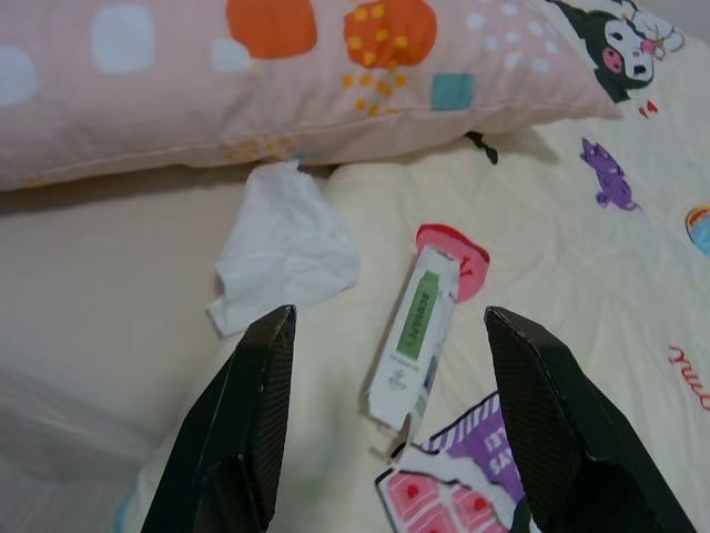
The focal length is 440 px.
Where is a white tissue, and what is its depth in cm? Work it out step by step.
Position in the image: (290, 252)
Opposite edges: (217, 262), (337, 216)
Size in the image = √((337 − 217)² + (262 − 216)²) = 129 px
Actual size ≈ 9.0 cm
Distance from the camera = focal length × actual size ÷ size in the image = 440 × 9.0 ÷ 129 = 30.7 cm
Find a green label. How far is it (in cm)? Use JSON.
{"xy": [425, 297], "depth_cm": 32.1}
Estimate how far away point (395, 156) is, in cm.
39.7
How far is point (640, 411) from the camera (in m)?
0.379
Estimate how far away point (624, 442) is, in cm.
6.8
